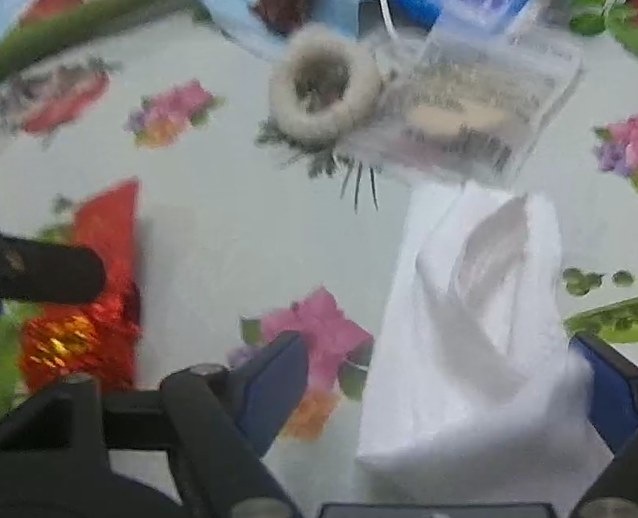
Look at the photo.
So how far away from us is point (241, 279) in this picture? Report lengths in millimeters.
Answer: 242
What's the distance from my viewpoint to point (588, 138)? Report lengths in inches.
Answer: 9.5
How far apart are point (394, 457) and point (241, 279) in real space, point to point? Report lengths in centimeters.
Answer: 11.8
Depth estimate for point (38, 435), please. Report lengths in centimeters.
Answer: 8.0
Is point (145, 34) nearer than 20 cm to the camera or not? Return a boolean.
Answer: False
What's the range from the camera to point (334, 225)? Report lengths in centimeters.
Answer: 24.7
